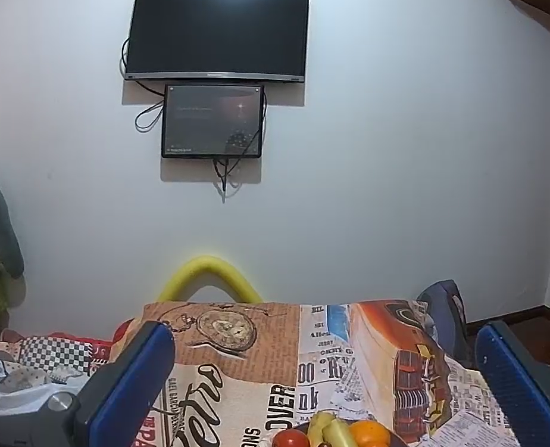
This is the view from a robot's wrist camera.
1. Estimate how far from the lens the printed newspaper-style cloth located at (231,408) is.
Approximately 1.8 feet.
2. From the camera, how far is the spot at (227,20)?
Approximately 4.3 feet.
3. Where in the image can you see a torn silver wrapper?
This photo doesn't show any torn silver wrapper.
